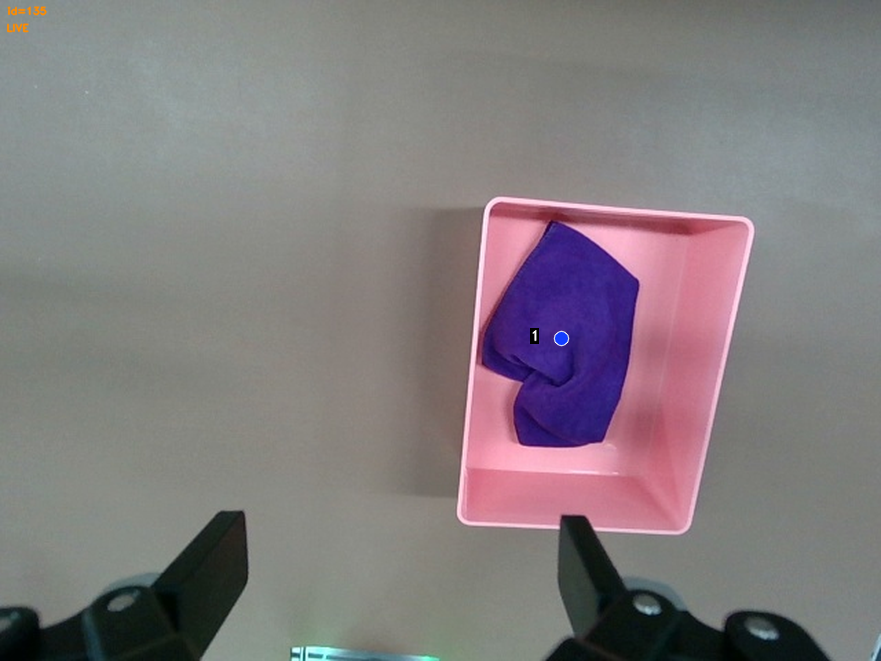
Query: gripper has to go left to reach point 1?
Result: nope
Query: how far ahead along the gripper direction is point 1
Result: 0.401 meters
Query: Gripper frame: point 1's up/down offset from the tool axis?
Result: 0.008 meters up
